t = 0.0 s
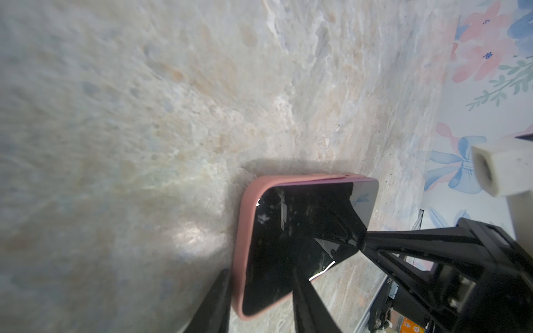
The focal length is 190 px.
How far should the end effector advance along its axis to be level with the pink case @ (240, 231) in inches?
0.3 inches
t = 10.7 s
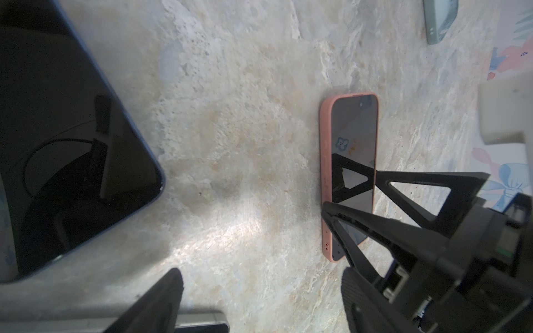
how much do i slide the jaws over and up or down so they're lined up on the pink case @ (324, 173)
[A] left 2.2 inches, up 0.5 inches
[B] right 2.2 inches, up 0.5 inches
[B]
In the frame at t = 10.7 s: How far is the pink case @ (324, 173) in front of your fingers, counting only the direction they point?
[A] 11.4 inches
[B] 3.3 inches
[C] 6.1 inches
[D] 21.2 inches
[B]
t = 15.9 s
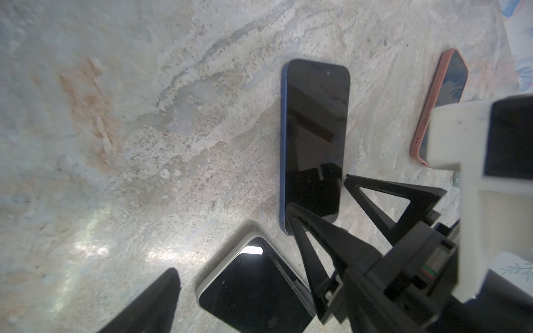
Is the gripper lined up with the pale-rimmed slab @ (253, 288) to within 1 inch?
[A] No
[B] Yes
[A]
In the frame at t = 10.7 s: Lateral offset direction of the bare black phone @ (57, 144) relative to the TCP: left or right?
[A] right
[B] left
[B]
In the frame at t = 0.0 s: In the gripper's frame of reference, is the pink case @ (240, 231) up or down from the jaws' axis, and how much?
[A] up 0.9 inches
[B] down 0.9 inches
[A]
